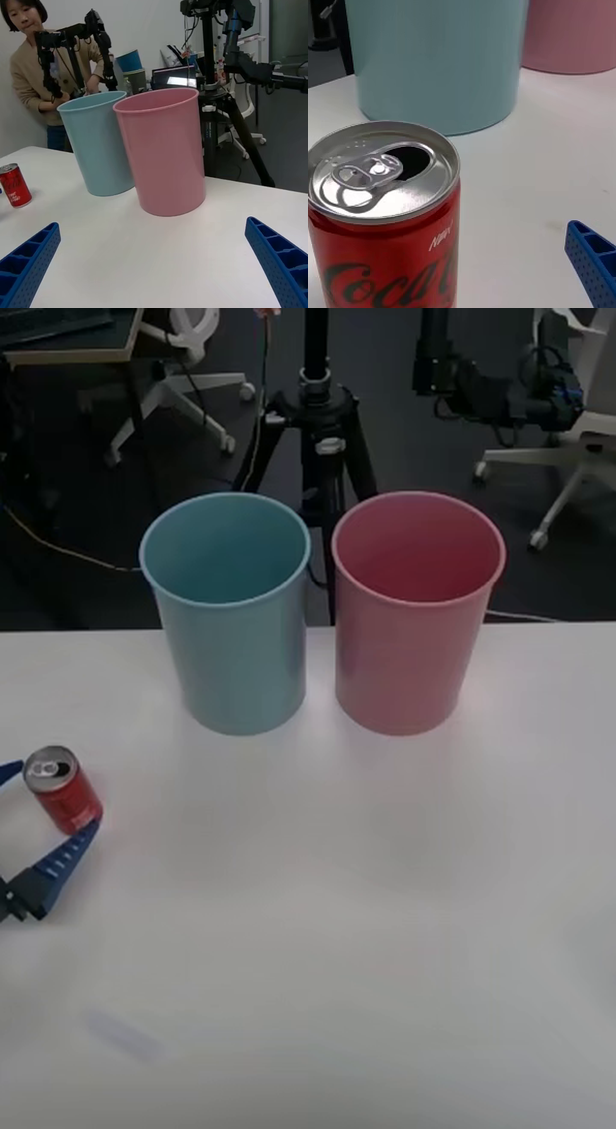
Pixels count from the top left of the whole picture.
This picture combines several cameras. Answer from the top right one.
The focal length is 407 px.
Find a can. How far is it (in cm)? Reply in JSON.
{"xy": [384, 260], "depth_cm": 11.8}
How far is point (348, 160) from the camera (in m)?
0.135
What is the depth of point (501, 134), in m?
0.332
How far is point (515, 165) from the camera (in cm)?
29.5
